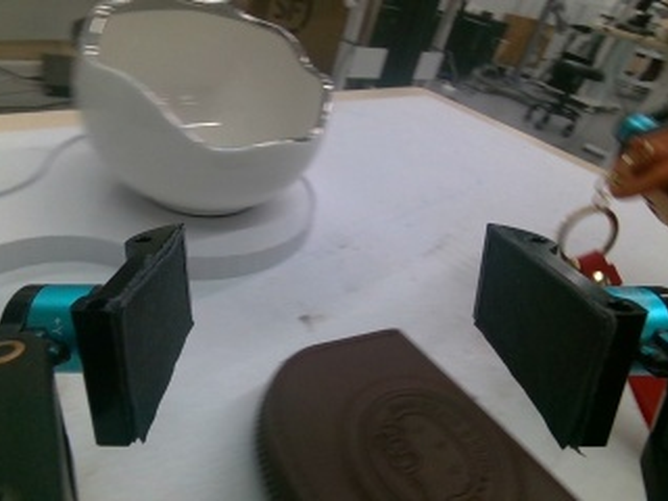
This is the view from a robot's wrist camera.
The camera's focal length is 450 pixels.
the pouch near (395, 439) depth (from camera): 15.7cm
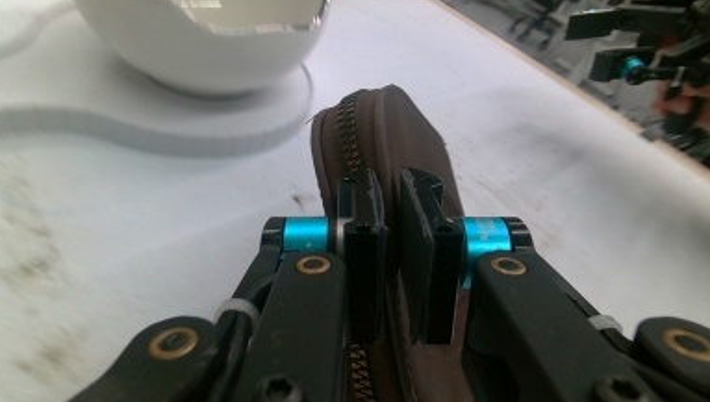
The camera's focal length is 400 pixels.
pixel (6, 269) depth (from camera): 14.7cm
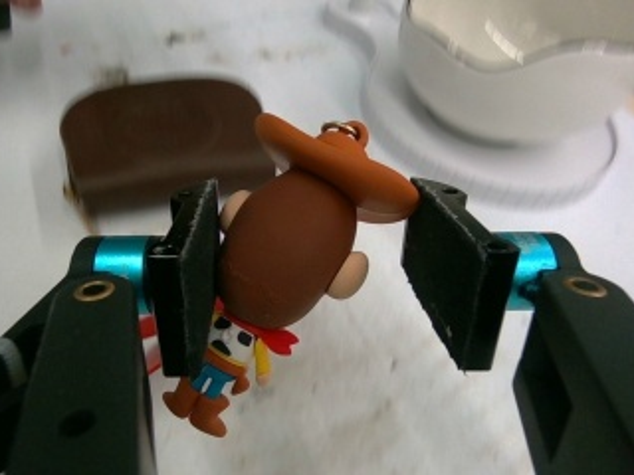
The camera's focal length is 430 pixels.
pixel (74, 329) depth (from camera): 6.0cm
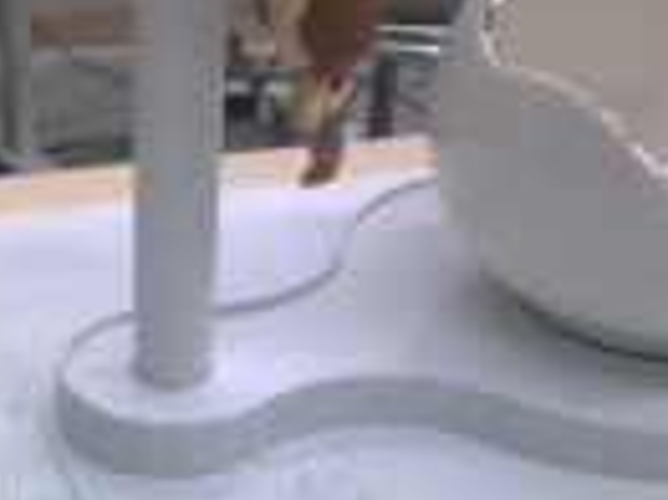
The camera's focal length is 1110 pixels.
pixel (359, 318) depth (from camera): 31.8cm
